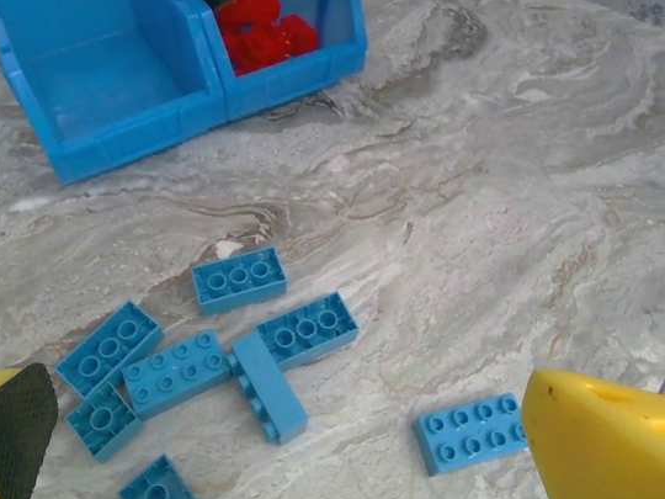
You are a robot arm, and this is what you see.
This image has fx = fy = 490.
> Which direction would be a mistaken instruction for sliding from the half-cropped blue lego at pixel 469,434 over to the small blue brick at pixel 250,277 in this image, right or left?
right
> Using the usual image convention with the origin at the top-left corner, which has a smaller row index: the half-cropped blue lego at pixel 469,434 or the small blue brick at pixel 250,277?
the small blue brick
> After mirroring the image top-to-bottom, is the half-cropped blue lego at pixel 469,434 on the right or left side?
right
